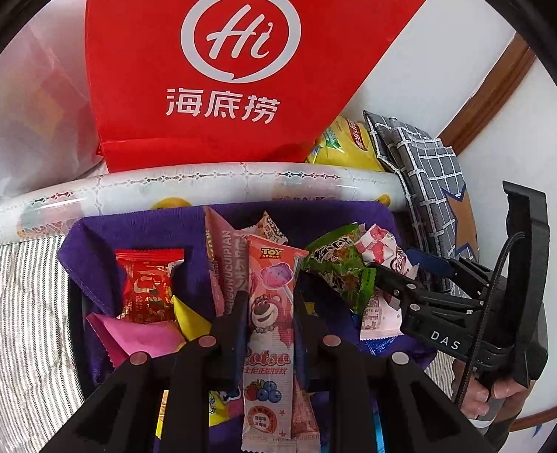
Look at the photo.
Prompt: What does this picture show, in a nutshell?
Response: It shows a black gripper over a bin of assorted packaged snacks, seen from above.

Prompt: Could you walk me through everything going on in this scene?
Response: A black gripper reaches down over a fabric bin filled with colorful snack packages, with a long pink and white packet between its fingers. Behind the bin are a red package with white lettering, a yellow packet and some checkered cloth. A hand is partly visible at the right edge, near the black gripper hardware.

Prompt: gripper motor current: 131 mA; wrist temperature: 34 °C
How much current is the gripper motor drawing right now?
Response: The gripper motor is drawing 131 mA.

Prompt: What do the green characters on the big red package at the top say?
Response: The characters on the red package are white, not green, and they read 海底捞.

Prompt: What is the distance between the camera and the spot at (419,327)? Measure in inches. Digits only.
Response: 4.3

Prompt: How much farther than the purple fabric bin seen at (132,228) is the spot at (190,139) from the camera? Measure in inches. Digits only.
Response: 1.5

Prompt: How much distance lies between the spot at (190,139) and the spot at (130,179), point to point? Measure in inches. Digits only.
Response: 2.7

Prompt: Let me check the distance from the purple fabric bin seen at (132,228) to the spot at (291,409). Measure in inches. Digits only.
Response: 6.3

